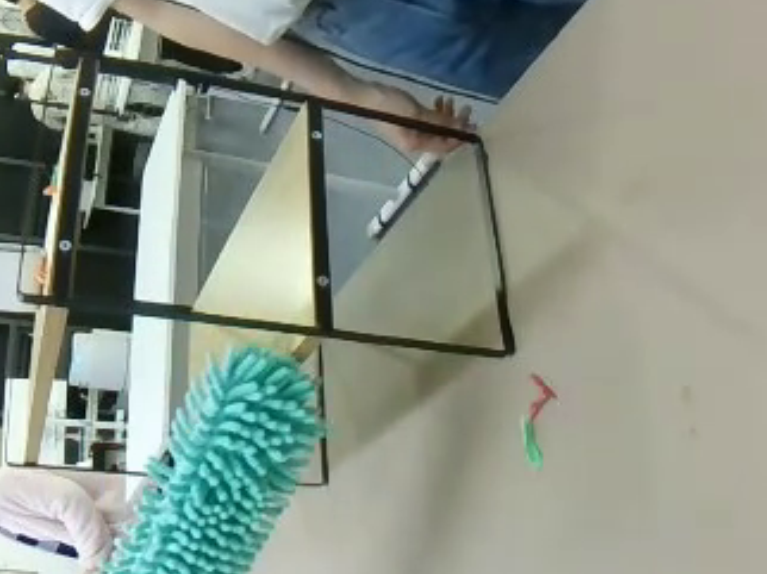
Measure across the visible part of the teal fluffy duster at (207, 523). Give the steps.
Actual size ≈ 9.9 cm
Endpoints: (144, 491), (259, 550)
Size in the image = √((259 - 144)² + (550 - 491)²) = 129 px
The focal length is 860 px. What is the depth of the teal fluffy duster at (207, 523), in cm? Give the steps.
Distance = focal length × actual size / size in the image = 860 × 9.9 / 129 = 66.0 cm
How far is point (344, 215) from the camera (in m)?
2.091
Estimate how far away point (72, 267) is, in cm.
51.0
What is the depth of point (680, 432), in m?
0.475
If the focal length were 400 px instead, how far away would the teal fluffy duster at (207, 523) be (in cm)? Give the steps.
Distance = focal length × actual size / size in the image = 400 × 9.9 / 129 = 30.7 cm
